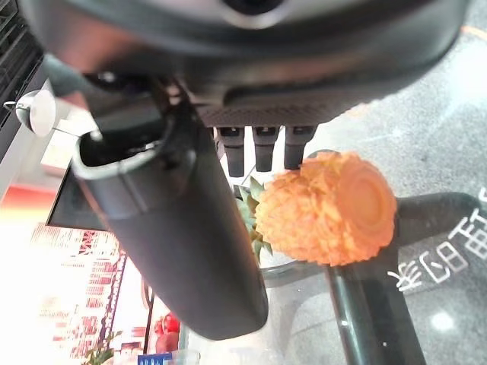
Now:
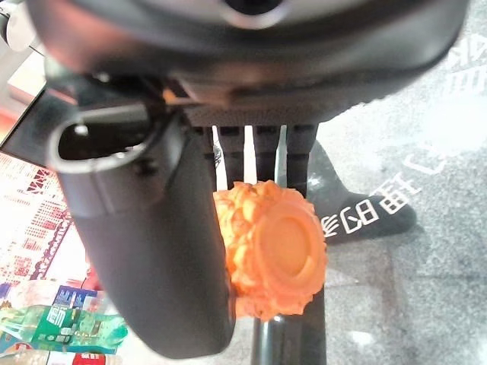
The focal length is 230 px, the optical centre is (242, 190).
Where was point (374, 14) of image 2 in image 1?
on the gripper
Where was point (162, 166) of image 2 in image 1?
on the gripper
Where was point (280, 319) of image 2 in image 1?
out of view
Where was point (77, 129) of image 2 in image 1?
on the gripper
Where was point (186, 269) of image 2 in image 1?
on the gripper
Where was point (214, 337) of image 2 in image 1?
on the gripper
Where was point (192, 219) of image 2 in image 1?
on the gripper
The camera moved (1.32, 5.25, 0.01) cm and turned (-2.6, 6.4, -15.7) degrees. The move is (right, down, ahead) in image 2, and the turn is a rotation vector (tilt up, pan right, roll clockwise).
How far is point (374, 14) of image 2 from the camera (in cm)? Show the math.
Same point in image 1: it moves with the camera, so can't triangulate
Estimated depth ≈ 4.5 cm
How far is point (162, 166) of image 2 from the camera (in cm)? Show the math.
Same point in image 1: it moves with the camera, so can't triangulate
Estimated depth ≈ 4.4 cm
